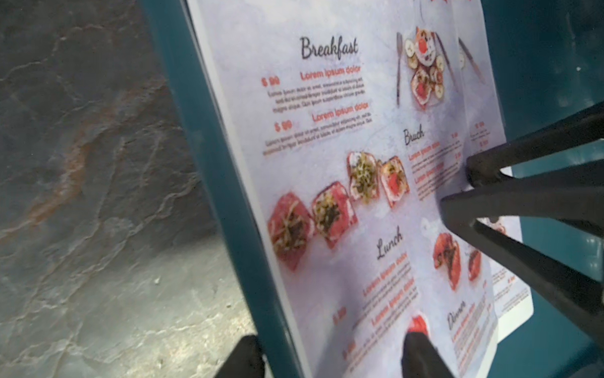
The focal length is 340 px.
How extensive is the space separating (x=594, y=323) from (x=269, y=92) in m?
0.125

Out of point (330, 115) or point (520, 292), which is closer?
point (330, 115)

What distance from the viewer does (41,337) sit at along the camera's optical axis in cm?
14.4

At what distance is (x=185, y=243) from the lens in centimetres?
15.4

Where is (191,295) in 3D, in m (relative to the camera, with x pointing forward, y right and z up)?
(0.158, -0.048, -0.043)

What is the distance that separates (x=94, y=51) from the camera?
134 millimetres

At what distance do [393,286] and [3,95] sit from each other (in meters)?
0.156

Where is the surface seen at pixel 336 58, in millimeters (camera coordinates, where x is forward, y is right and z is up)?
(111, 12, 41)

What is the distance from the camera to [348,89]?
0.114 meters

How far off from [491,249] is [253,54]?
118 millimetres

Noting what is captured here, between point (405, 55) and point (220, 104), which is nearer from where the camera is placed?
point (220, 104)

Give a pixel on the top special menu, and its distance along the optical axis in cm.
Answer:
(325, 156), 11.0 cm

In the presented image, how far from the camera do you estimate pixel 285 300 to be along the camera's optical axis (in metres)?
0.096

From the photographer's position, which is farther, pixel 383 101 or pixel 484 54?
pixel 484 54

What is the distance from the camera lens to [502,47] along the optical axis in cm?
18.1

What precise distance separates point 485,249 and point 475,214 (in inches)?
0.70

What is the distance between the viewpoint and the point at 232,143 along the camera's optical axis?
0.088m

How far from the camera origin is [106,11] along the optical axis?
13.3 centimetres
